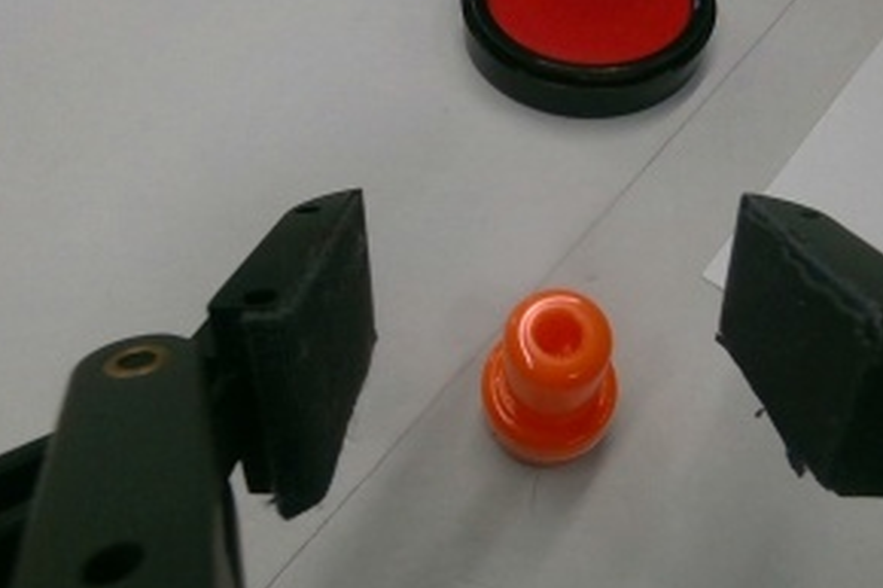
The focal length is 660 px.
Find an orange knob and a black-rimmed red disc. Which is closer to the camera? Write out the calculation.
Orange knob: at (546, 370), depth ≈ 10.7 cm
Black-rimmed red disc: at (589, 10), depth ≈ 17.5 cm
Comparison: 10.7 < 17.5
Answer: orange knob
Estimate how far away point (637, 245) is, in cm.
15.5
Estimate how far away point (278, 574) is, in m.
0.122
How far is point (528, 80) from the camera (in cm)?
16.6
